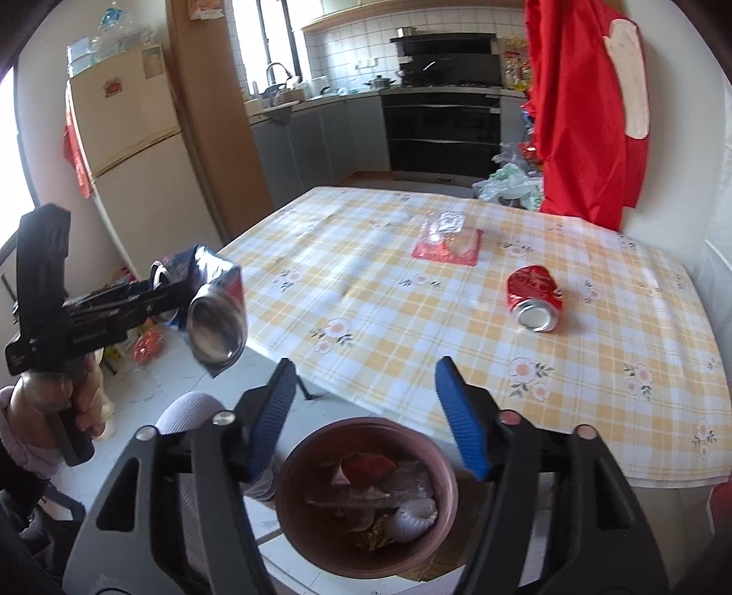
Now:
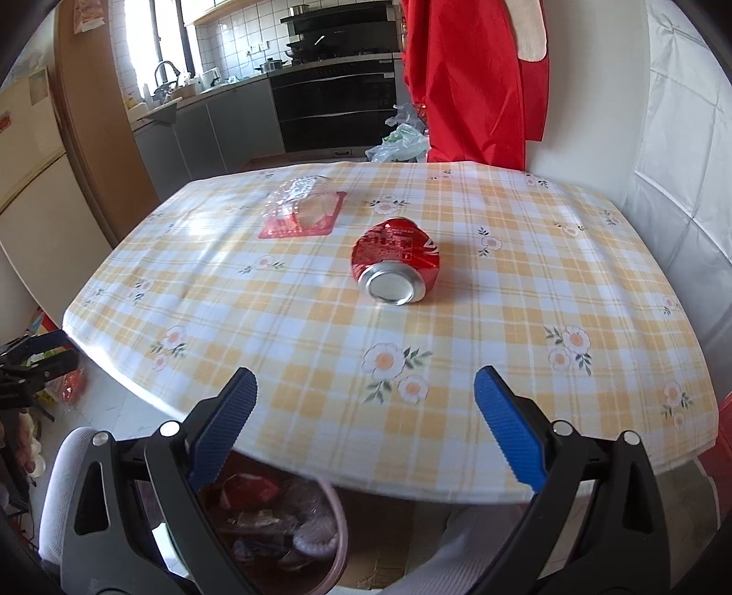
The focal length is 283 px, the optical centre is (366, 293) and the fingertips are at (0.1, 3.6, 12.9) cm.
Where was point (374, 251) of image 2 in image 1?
[521, 288]
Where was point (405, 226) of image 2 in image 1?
[542, 273]
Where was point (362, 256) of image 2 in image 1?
[514, 290]
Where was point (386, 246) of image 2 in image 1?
[529, 285]
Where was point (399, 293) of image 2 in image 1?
[538, 323]
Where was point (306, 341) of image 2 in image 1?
[467, 348]
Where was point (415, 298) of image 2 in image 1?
[548, 328]
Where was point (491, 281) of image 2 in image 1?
[592, 323]
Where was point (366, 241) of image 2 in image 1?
[516, 278]
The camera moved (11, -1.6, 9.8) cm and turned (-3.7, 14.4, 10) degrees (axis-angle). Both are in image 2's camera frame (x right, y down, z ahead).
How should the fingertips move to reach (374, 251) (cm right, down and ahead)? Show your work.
Match in image 1: (521, 288)
Lens distortion: too large to triangulate
Depth ≈ 31.2 cm
Right of the camera = (x - centre x) * depth / focal length = (374 - 366) * 31.2 / 283 = 0.9 cm
Down from the camera = (y - centre y) * depth / focal length = (251 - 293) * 31.2 / 283 = -4.6 cm
From the fingertips = (right, down, depth) - fingertips = (0.9, -4.6, 31.2) - (0.1, 3.6, 12.9) = (0.8, -8.2, 18.3) cm
Between the fingers? no
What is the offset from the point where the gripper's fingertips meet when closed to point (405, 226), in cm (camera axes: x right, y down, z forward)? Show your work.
Match in image 1: (542, 273)
Lens distortion: too large to triangulate
Depth ≈ 31.6 cm
Right of the camera = (x - centre x) * depth / focal length = (405 - 366) * 31.6 / 283 = 4.4 cm
Down from the camera = (y - centre y) * depth / focal length = (226 - 293) * 31.6 / 283 = -7.5 cm
From the fingertips = (right, down, depth) - fingertips = (4.4, -7.5, 31.6) - (0.1, 3.6, 12.9) = (4.3, -11.1, 18.7) cm
Between the fingers? no
